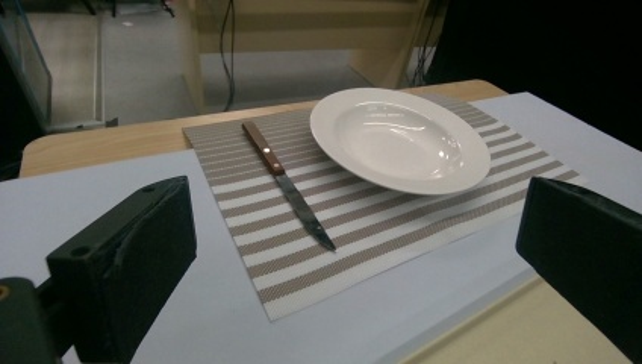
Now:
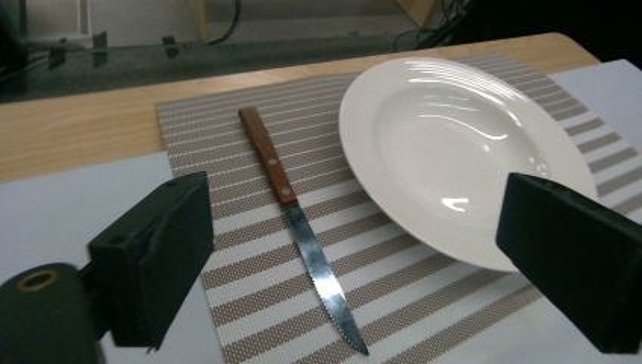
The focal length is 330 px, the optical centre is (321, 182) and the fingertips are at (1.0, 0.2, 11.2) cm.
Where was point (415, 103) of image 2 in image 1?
[363, 116]
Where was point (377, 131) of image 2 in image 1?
[338, 130]
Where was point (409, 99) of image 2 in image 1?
[358, 114]
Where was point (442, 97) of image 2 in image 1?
[382, 112]
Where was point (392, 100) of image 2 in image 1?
[346, 114]
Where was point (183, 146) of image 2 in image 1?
[205, 146]
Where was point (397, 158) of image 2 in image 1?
[353, 147]
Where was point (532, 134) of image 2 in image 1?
[447, 128]
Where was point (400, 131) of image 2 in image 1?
[354, 133]
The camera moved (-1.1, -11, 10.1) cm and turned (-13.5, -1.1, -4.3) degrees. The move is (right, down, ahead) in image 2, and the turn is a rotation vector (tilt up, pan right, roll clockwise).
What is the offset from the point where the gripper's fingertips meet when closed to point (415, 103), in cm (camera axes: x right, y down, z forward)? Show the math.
In image 1: (363, 116)
Lens distortion: small
Corrected for the turn = (363, 116) rotated by (13.5, 1.1, 4.3) degrees = (381, 33)
Parallax in y = 33 - 103 = -70 px
Pixels from centre = 33 - 182 = -149 px
Depth = (focal length * move down - pixels from centre * move ahead) / parallax = (330 * (-11) - (-149) * 10.1) / (-70) = (-3630 - (-1504.9)) / (-70) = -2125.1 / (-70) = 30.4 cm
Right of the camera = (x - centre x) * depth / focal length = (415 - 321) * 30.4 / 330 = 8.7 cm
Down from the camera = (y - centre y) * depth / focal length = (103 - 182) * 30.4 / 330 = -7.3 cm
Offset = (right, down, depth) - fingertips = (8.7, -7.3, 30.4) - (1.0, 0.2, 11.2) = (7.7, -7.5, 19.2) cm
Between the fingers? no
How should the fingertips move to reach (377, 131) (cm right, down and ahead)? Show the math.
In image 1: (338, 130)
Lens distortion: small
Corrected for the turn = (338, 130) rotated by (13.5, 1.1, 4.3) degrees = (353, 47)
Parallax in y = 47 - 131 = -84 px
Pixels from centre = 47 - 182 = -135 px
Depth = (focal length * move down - pixels from centre * move ahead) / parallax = (330 * (-11) - (-135) * 10.1) / (-84) = (-3630 - (-1363.5)) / (-84) = -2266.5 / (-84) = 27.0 cm
Right of the camera = (x - centre x) * depth / focal length = (377 - 321) * 27.0 / 330 = 4.6 cm
Down from the camera = (y - centre y) * depth / focal length = (131 - 182) * 27.0 / 330 = -4.2 cm
Offset = (right, down, depth) - fingertips = (4.6, -4.2, 27.0) - (1.0, 0.2, 11.2) = (3.6, -4.4, 15.8) cm
Between the fingers? no
